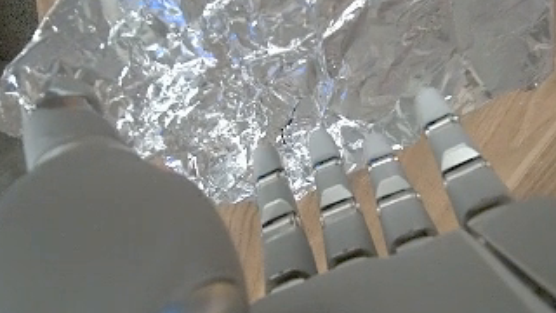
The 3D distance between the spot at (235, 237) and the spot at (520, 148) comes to 10.7 inches.
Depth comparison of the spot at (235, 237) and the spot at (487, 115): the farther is the spot at (235, 237).
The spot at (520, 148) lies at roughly 12.4 inches from the camera.
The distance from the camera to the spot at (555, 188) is 13.2 inches.
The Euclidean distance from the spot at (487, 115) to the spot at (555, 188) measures 4.4 inches.
